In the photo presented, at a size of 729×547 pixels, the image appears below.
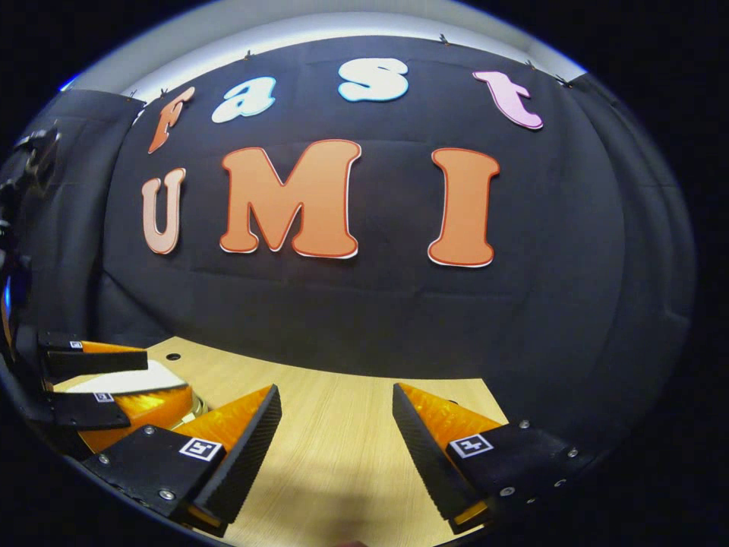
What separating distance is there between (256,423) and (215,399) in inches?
20.63

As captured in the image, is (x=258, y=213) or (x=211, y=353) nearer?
(x=258, y=213)

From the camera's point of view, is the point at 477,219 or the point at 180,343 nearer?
the point at 477,219

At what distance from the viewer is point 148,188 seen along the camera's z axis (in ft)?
1.717

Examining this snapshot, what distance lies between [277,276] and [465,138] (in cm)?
56.5

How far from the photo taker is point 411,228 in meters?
0.484

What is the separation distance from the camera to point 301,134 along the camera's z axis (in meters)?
0.468

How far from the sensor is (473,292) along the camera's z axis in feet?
1.646

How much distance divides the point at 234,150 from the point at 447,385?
2.976ft

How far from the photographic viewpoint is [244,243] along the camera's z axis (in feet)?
1.722

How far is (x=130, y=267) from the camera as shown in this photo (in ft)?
1.903

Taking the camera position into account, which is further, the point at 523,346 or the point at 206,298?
the point at 206,298

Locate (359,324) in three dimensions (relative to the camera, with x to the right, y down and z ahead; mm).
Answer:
(-10, 133, 557)

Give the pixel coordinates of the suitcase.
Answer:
[129, 381]

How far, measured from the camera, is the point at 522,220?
0.447m

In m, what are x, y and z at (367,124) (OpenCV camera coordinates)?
(0.021, -0.378, 0.448)

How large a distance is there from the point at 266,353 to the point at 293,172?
21.86 inches

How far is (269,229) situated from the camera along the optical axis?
51.1cm
